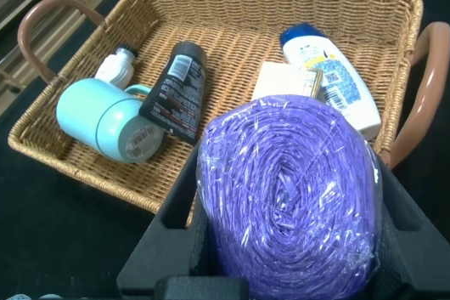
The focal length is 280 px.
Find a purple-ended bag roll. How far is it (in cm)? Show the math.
Position in the image: (288, 170)
Opposite edges: (201, 198), (375, 198)
Size in pixels = 375 − 201 = 174 px
True size ≈ 5.2 cm
Depth = focal length × true size / size in pixels = 280 × 5.2 / 174 = 8.4 cm
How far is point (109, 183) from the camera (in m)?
0.26
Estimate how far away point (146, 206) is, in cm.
23.7
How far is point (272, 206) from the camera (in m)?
0.08
